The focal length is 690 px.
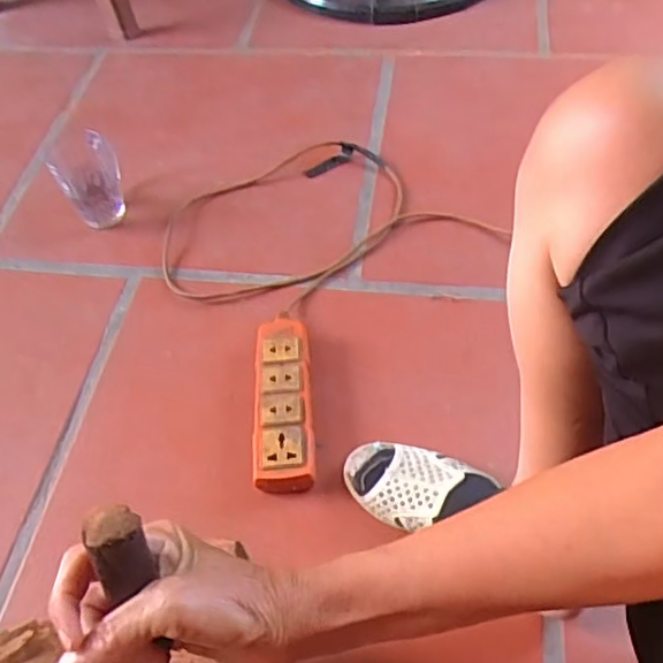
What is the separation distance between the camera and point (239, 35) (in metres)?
1.252

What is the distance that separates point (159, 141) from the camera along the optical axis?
105.7cm

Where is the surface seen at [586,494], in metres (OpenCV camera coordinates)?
(0.124, 0.079, 0.334)

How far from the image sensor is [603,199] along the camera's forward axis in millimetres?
340

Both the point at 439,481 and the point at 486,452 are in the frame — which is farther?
the point at 486,452

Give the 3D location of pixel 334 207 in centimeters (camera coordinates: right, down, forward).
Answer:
(0.4, -17.5, 97.1)

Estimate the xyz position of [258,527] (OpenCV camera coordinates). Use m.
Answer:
(-0.072, 0.193, 0.676)

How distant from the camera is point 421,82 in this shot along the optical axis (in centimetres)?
112.5

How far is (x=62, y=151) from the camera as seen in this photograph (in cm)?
90.3

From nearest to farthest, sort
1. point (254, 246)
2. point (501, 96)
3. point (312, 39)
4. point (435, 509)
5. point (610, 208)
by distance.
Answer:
point (610, 208) → point (435, 509) → point (254, 246) → point (501, 96) → point (312, 39)

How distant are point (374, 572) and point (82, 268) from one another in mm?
713

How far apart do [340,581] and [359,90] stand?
3.054 ft

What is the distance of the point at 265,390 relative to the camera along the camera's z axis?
0.735m

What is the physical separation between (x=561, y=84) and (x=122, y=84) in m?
0.727

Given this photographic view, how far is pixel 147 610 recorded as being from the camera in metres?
0.319

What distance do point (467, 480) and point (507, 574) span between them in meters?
0.314

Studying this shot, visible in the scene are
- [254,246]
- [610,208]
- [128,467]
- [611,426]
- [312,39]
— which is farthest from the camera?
[312,39]

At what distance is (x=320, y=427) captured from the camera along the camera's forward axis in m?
0.743

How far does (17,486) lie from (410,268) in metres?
0.521

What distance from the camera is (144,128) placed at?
3.538ft

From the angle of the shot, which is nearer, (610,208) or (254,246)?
(610,208)

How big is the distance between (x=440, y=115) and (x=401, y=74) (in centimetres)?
12.6
